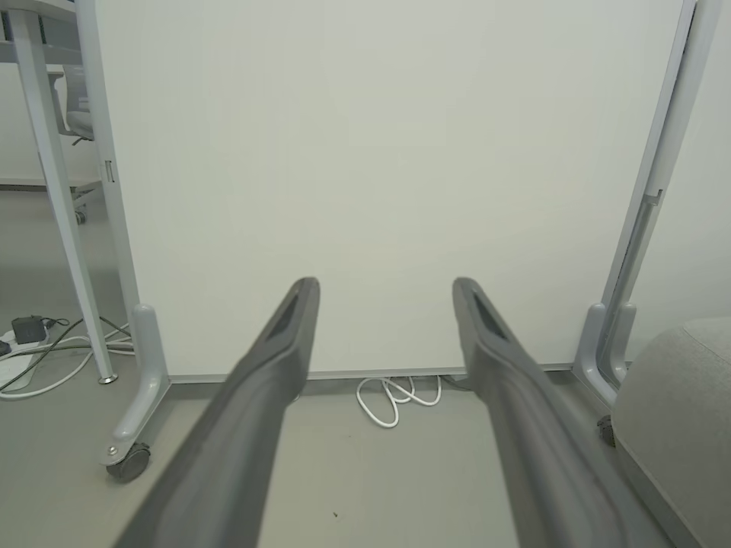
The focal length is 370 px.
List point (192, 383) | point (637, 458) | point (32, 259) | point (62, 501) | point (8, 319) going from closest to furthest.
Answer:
point (637, 458), point (62, 501), point (192, 383), point (8, 319), point (32, 259)

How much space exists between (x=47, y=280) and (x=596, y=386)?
1824 mm

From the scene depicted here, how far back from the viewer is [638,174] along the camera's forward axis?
2.272 feet

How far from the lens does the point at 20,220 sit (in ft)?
6.85

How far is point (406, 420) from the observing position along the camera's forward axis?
2.686ft

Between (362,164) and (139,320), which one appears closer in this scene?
(362,164)

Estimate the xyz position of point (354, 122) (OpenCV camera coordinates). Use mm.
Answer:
(-18, -263, 638)

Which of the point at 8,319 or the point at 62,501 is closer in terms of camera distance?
the point at 62,501

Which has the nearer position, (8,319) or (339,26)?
(339,26)

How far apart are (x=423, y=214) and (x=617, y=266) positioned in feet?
1.51

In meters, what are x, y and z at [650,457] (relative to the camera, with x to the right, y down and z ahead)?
(0.439, 0.285, 0.533)

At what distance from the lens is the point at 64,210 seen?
77.6 cm

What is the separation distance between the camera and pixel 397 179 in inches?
26.77

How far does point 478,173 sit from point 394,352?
16.65 inches

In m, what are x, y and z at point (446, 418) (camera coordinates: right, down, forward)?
(0.182, 0.321, 0.823)

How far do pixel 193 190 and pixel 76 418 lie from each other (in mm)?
562

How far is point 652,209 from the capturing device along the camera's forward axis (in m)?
0.72

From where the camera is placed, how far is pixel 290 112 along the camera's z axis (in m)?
0.63

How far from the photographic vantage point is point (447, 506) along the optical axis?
2.083ft

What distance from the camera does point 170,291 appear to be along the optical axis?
0.75 meters

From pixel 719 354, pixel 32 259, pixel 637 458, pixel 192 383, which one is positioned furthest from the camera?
pixel 32 259

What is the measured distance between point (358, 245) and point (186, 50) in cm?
42.3

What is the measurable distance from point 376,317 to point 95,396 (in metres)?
0.66
